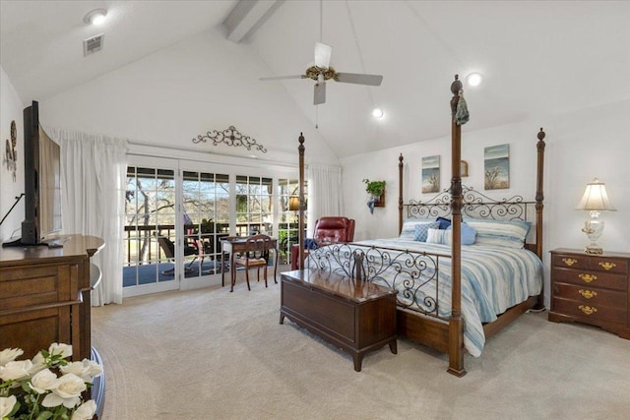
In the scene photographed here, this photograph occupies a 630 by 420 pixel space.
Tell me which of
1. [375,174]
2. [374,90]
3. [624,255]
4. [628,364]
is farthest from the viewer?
[375,174]

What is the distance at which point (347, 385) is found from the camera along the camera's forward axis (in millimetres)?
2254

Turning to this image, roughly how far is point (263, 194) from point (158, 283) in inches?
87.1

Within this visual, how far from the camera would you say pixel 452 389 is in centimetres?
219

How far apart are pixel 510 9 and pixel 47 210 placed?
203 inches

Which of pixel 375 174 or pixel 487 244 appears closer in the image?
pixel 487 244

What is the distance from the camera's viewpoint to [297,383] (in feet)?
7.50

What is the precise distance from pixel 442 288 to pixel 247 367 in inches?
67.4

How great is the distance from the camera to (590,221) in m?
3.48

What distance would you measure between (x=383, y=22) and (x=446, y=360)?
372 centimetres

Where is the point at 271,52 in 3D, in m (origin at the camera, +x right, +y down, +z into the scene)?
(-0.73, -2.62, 5.20)

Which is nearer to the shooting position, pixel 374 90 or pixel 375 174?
pixel 374 90

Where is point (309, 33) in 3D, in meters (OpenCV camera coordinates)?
(-0.08, -2.51, 4.46)

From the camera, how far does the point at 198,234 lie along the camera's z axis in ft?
16.2

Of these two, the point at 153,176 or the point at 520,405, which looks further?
the point at 153,176

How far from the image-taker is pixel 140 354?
8.93 ft

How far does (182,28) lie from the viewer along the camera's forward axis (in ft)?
12.8

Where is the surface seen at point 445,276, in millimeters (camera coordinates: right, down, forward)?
(1091, 560, 2613)

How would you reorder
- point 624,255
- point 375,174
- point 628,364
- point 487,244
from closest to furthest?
point 628,364, point 624,255, point 487,244, point 375,174

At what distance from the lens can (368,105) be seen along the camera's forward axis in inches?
203

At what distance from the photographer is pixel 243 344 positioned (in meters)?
2.91

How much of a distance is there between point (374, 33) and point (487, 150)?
226 centimetres

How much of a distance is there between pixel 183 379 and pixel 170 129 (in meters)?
3.56
